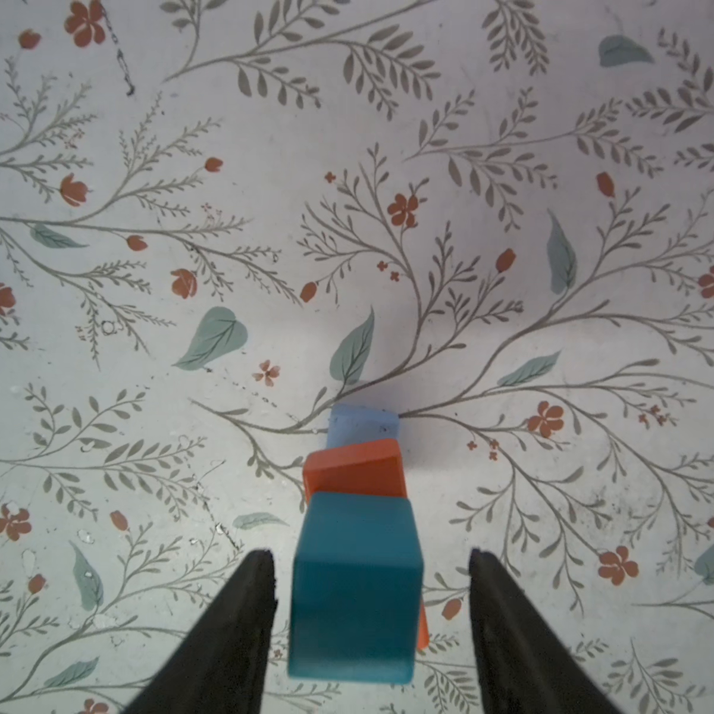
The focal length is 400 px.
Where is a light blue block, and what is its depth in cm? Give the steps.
Pixel: (364, 423)
Edge pixels: (328, 427), (399, 417)
Span in pixels = sqrt((399 - 328)^2 + (427 - 417)^2) = 72 px
Physical span: about 3.0 cm
Depth = focal length * physical span / span in pixels = 400 * 3.0 / 72 = 16.7 cm
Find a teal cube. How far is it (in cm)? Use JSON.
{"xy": [355, 588], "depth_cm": 8.6}
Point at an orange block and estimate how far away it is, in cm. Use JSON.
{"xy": [355, 470], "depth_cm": 11.6}
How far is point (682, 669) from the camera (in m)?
0.194
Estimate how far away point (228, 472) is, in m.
0.179
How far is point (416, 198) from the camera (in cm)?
16.7
